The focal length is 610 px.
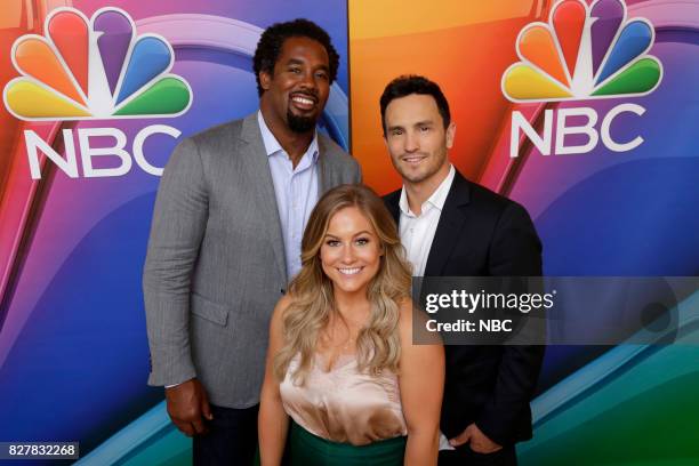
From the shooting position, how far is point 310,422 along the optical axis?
186 centimetres

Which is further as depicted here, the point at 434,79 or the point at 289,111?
the point at 434,79

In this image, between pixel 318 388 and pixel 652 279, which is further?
pixel 652 279

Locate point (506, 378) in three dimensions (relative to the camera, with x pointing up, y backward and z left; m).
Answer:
(-0.45, -1.90, -0.49)

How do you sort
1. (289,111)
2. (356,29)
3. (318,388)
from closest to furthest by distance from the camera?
1. (318,388)
2. (289,111)
3. (356,29)

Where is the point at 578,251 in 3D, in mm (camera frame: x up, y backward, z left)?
(-89, -2898, -1081)

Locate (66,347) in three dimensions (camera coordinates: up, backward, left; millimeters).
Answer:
(-535, -2863, 1318)

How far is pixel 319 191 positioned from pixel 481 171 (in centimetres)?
98

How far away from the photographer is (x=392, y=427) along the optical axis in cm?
181

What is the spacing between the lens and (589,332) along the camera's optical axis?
2.92 metres

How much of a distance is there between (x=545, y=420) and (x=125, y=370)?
2.04 metres

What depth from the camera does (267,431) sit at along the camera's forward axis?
1.92m

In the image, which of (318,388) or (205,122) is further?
(205,122)

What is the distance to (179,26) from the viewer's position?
2.69 m

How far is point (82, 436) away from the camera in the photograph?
2949mm

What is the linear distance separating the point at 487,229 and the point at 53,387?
7.23 feet

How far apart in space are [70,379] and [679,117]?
308 centimetres

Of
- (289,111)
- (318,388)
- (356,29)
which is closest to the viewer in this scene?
(318,388)

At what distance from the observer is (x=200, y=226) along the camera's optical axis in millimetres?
1987

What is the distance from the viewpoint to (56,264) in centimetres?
281

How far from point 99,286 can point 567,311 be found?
7.19 ft

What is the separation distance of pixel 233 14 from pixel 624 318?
7.46ft

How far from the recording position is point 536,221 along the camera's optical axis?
2.89 metres
